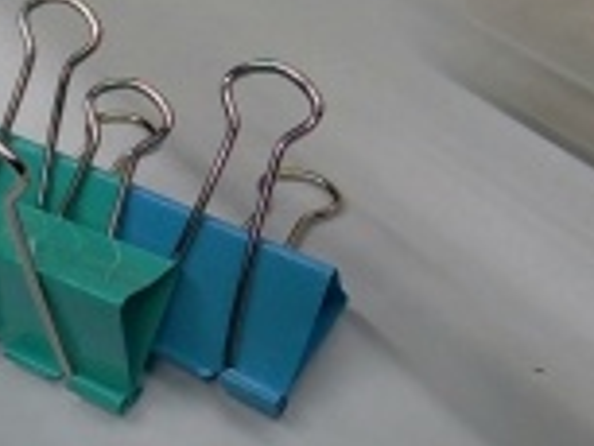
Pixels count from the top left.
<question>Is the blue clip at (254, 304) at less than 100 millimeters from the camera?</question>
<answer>no</answer>
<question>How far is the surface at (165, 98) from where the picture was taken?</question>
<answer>197 millimeters</answer>
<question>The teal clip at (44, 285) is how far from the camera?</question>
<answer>135 millimeters</answer>
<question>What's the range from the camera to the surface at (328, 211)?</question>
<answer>177 millimeters</answer>
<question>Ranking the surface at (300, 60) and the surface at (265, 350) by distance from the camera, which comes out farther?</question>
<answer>the surface at (300, 60)</answer>
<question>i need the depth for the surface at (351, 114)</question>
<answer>197 millimeters</answer>
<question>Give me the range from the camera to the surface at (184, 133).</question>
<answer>192 millimeters</answer>
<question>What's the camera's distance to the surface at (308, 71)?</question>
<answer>207 millimeters</answer>
